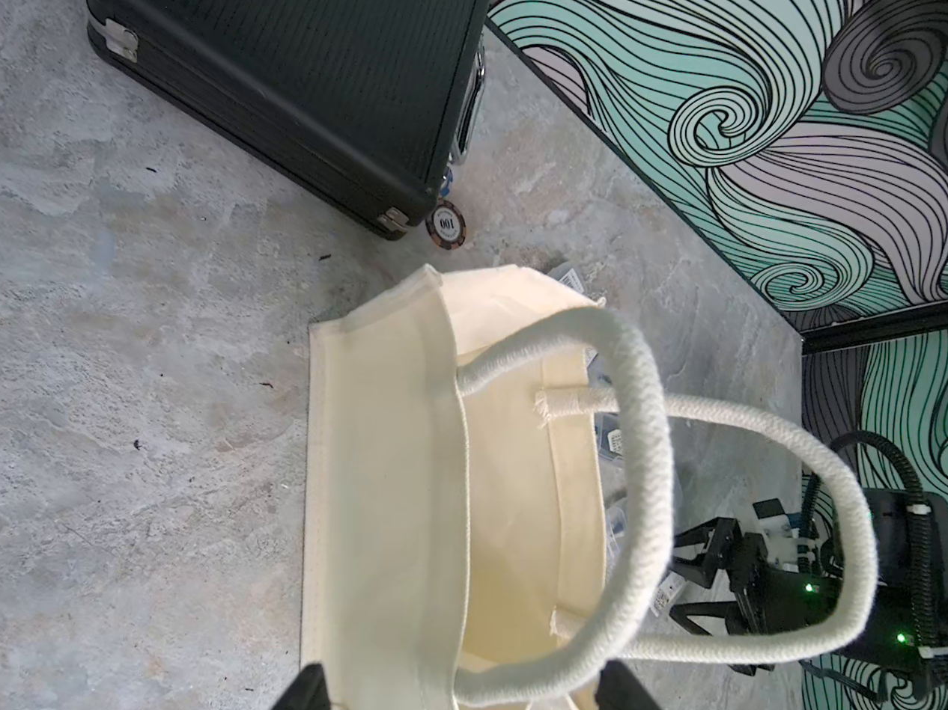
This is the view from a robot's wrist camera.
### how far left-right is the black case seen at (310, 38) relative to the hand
Left 95 millimetres.

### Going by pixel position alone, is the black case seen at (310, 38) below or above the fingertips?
Above.

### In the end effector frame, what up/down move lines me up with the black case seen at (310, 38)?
Up 131 millimetres.

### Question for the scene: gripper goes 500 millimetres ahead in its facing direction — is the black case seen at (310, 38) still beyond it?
No.

